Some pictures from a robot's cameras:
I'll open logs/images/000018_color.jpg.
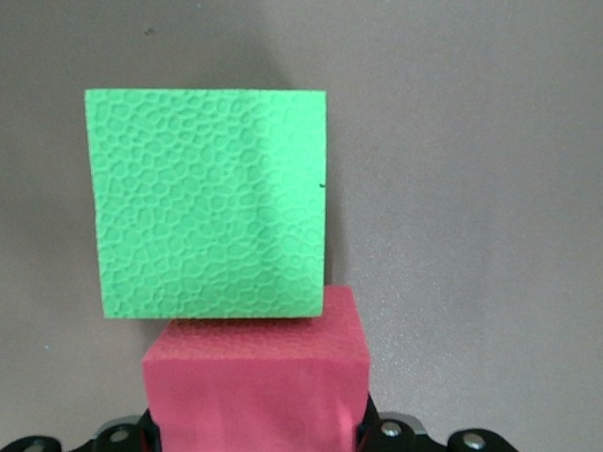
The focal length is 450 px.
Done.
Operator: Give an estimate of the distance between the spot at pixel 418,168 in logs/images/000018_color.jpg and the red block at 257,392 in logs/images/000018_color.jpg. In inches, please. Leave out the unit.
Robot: 4
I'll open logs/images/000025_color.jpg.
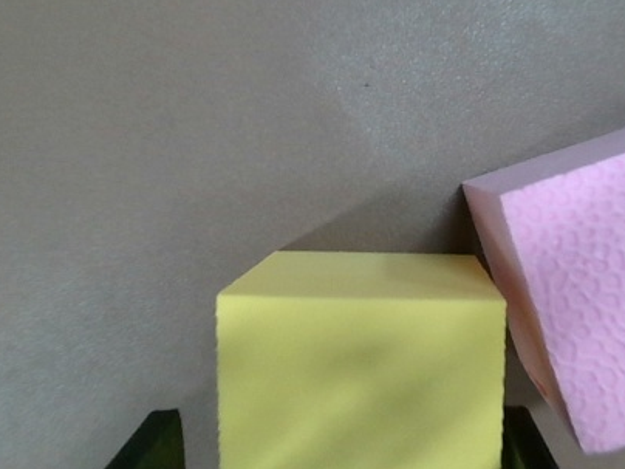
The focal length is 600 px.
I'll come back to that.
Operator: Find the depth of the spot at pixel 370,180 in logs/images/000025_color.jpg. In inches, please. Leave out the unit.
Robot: 7
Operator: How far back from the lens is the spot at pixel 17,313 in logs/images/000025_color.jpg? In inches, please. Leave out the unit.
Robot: 8
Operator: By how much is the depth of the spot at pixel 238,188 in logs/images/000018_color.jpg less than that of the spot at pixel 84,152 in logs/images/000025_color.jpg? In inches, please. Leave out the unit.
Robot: 3
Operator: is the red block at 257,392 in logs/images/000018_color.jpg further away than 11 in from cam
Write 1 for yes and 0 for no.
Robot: 0
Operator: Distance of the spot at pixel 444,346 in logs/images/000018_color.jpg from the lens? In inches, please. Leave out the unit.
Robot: 8
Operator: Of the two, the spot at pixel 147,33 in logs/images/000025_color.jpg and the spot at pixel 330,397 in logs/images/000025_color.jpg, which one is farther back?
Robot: spot at pixel 147,33 in logs/images/000025_color.jpg
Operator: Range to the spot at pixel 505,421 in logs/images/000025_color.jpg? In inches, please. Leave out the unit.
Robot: 5
